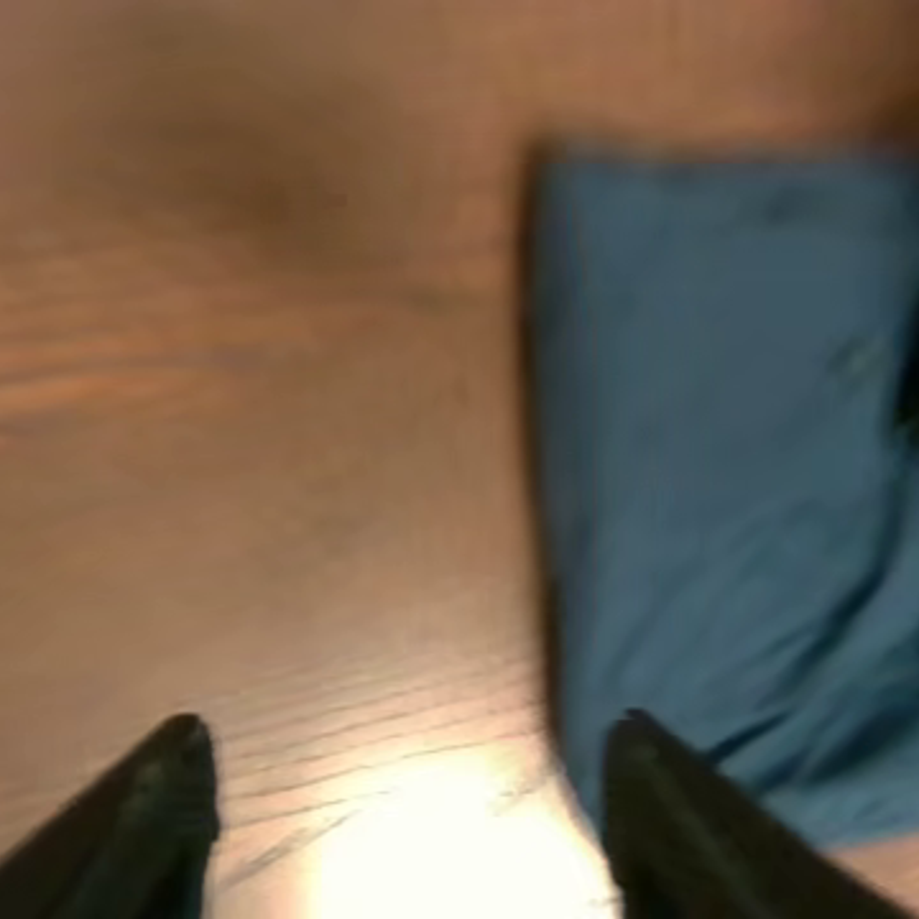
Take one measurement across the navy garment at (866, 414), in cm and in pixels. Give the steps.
Real size: about 29.0 cm
Opposite edges: (851, 160), (893, 832)
Size in pixels = sqrt((893 - 851)^2 + (832 - 160)^2) = 673 px
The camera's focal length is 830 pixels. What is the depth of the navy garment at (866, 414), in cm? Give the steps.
Depth = focal length * real size / size in pixels = 830 * 29.0 / 673 = 35.8 cm
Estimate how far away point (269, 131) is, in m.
0.343
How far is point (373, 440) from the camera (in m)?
0.338
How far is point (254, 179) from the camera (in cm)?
34.1
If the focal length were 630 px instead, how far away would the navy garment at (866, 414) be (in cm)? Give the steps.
Depth = focal length * real size / size in pixels = 630 * 29.0 / 673 = 27.1 cm
